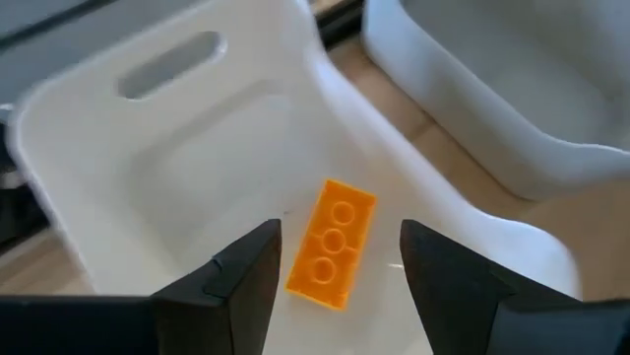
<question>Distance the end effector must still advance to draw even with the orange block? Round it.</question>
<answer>0.05 meters</answer>
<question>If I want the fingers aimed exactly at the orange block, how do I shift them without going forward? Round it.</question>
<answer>0.00 meters left and 0.03 meters down</answer>
